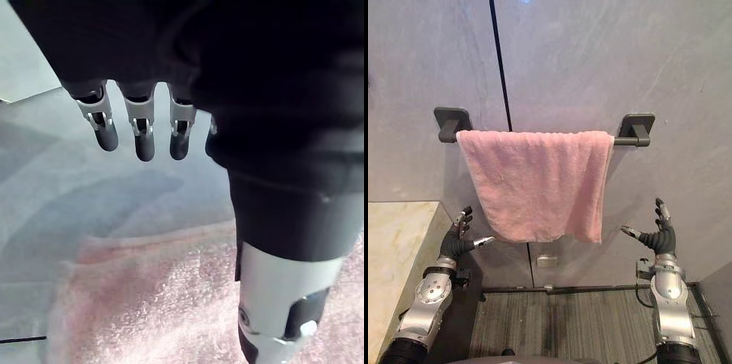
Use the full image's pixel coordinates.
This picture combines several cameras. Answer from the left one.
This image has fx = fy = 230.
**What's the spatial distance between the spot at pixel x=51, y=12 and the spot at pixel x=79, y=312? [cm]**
about 23.2 centimetres

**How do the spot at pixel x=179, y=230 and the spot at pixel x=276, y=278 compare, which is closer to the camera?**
the spot at pixel x=276, y=278

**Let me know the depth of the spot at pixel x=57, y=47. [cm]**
about 6.8 centimetres

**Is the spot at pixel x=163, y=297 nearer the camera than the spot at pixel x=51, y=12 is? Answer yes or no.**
no

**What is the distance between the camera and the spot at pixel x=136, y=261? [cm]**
about 20.2 centimetres

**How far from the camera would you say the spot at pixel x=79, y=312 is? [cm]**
about 21.0 centimetres

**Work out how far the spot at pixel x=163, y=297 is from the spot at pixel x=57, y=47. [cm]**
about 19.0 centimetres

